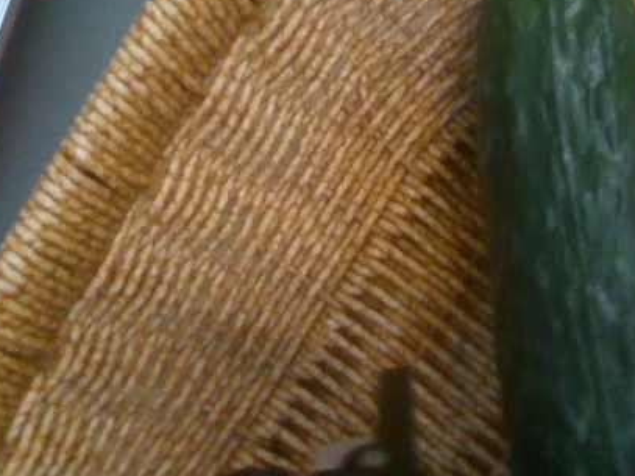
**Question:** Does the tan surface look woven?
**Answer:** Yes, it is made of woven, rope-like strands.

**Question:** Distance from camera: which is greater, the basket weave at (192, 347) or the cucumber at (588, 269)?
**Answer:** The basket weave.

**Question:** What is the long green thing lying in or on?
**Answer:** A woven tan basket

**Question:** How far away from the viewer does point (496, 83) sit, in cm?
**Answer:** Around 20.4 cm.

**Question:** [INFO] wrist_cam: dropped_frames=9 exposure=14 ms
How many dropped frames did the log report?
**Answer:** 9 frames

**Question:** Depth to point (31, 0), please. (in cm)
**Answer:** Around 42.1 cm.

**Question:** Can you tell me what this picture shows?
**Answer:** It is a close-up of a tan woven basket with a long, dark green item that looks like a cucumber along the right side, and part of a dark object at the bottom edge.

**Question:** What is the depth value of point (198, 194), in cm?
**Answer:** Around 21.9 cm.

